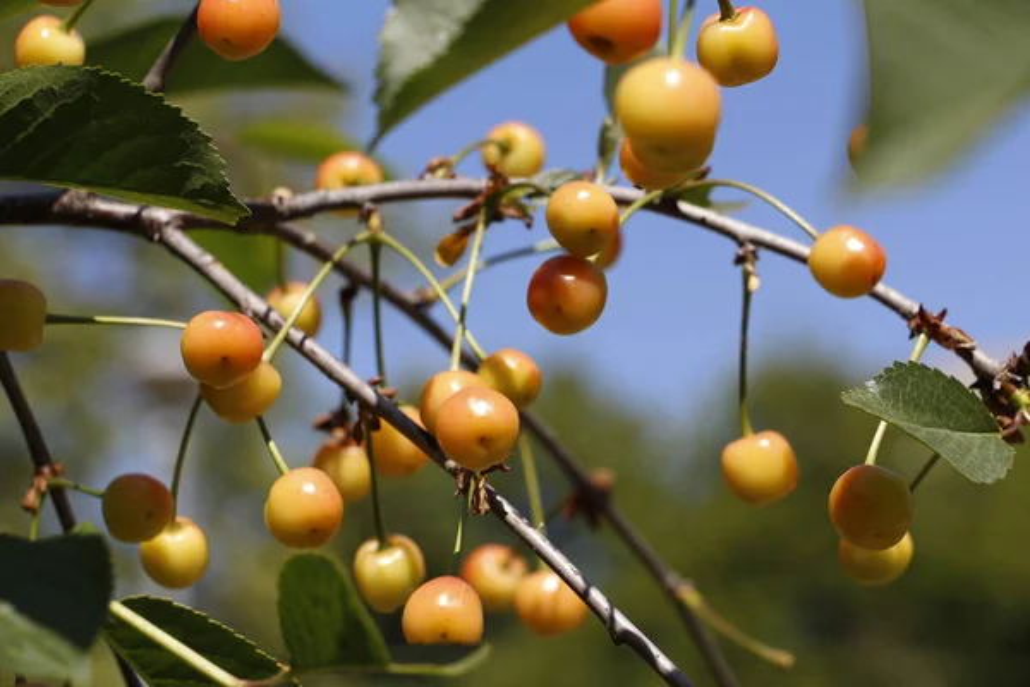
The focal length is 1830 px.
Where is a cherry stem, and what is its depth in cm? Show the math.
Location: (744, 342)
Edge pixels: (744, 435), (747, 263)
Size in pixels = sqrt((747 - 744)^2 + (435 - 263)^2) = 172 px
Real size ≈ 4.0 cm
Depth = focal length * real size / size in pixels = 1830 * 4.0 / 172 = 42.6 cm
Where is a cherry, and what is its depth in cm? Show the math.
Location: (668, 114)
Edge pixels: (651, 59), (689, 170)
Size in pixels = sqrt((689 - 651)^2 + (170 - 59)^2) = 117 px
Real size ≈ 1.9 cm
Depth = focal length * real size / size in pixels = 1830 * 1.9 / 117 = 29.7 cm
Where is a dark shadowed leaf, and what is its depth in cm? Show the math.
Location: (203, 62)
Edge pixels: (90, 45), (347, 90)
Size in pixels = sqrt((347 - 90)^2 + (90 - 45)^2) = 261 px
Real size ≈ 6.9 cm
Depth = focal length * real size / size in pixels = 1830 * 6.9 / 261 = 48.4 cm
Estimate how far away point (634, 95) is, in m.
0.297
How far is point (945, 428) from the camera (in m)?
0.363
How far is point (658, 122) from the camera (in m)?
0.296
